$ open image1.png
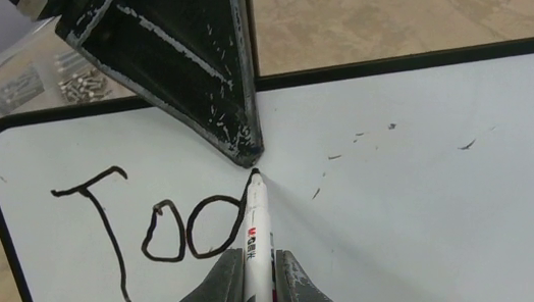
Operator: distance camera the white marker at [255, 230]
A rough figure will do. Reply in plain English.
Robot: Somewhere near 6 inches.
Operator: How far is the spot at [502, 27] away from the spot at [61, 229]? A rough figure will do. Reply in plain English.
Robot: approx 17 inches
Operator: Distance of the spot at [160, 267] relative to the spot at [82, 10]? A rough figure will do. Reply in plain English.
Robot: Around 4 inches.
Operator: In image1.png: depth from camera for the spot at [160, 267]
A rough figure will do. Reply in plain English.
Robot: The depth is 7 inches.
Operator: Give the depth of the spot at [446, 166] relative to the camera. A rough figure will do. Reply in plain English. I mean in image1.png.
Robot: The depth is 7 inches.
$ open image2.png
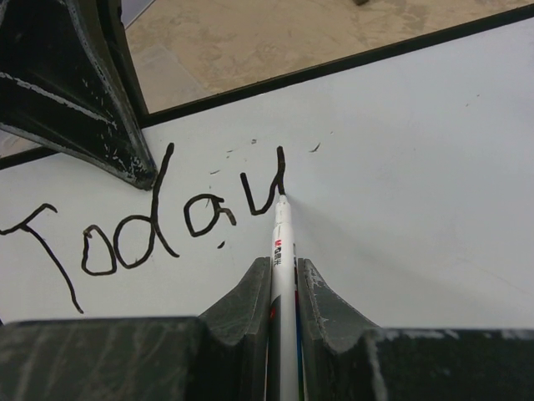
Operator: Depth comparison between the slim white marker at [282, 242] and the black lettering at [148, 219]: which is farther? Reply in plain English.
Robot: The more distant is the black lettering.
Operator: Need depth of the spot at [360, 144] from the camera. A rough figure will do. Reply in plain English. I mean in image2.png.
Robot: Close to 7 inches.
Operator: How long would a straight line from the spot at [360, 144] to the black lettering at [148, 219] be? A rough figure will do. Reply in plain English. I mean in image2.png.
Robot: Approximately 5 inches.
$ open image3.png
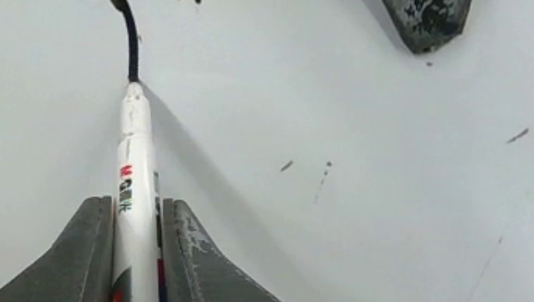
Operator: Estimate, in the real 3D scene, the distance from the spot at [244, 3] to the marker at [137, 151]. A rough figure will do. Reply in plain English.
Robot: Looks like 2 inches.
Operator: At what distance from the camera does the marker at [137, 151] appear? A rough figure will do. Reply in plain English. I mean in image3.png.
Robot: Approximately 6 inches.
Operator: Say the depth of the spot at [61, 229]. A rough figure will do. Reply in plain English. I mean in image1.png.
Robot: Depth: 7 inches.
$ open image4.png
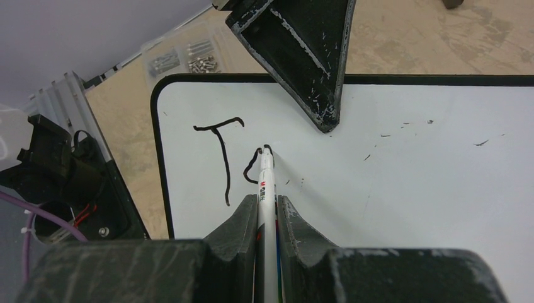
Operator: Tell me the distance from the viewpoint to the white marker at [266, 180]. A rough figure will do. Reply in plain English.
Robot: Close to 6 inches.
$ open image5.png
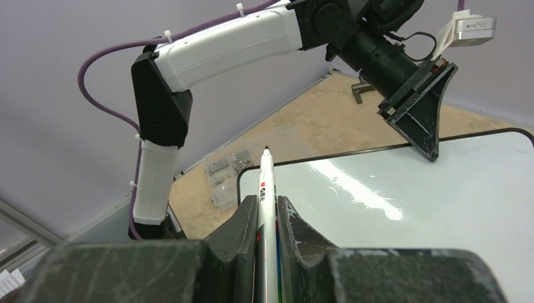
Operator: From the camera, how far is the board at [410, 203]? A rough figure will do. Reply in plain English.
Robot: The board at [410, 203] sits about 14 inches away.
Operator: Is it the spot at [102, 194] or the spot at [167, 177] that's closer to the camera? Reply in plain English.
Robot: It looks like the spot at [167, 177] is nearer.
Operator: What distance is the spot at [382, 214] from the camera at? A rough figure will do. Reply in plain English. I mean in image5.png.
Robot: Somewhere near 15 inches.
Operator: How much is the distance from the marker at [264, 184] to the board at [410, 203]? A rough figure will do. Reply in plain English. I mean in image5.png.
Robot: Best guess: 11 inches.
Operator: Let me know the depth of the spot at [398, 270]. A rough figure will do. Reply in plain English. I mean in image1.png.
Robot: Close to 7 inches.
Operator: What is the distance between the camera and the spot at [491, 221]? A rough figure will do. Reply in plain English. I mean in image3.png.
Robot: Estimated at 7 inches.
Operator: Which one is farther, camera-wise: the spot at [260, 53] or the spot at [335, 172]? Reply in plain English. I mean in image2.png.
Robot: Looks like the spot at [260, 53].
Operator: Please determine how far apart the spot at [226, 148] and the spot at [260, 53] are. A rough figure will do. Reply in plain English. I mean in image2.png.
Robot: I get 15 inches.
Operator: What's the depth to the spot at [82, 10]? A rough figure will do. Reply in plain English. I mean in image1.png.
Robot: Depth: 6 inches.
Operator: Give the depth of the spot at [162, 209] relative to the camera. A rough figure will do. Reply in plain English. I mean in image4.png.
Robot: 16 inches, roughly.
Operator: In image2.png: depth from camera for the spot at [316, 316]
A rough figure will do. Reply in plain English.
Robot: I'd estimate 3 inches.
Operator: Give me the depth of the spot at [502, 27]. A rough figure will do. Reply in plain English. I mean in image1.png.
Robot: I'd estimate 17 inches.
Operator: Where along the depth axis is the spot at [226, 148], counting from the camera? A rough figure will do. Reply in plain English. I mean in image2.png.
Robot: 7 inches or so.
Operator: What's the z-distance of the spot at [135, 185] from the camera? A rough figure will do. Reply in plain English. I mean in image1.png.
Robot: That's 7 inches.
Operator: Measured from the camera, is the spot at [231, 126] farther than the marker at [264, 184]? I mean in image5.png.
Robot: Yes.
